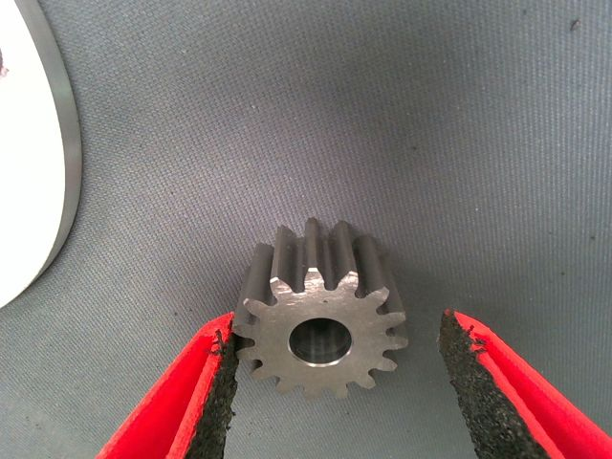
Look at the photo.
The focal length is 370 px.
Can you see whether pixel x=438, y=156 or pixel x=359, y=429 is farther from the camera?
pixel x=359, y=429

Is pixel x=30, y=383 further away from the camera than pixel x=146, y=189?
yes

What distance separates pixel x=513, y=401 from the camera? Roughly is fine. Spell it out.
six centimetres

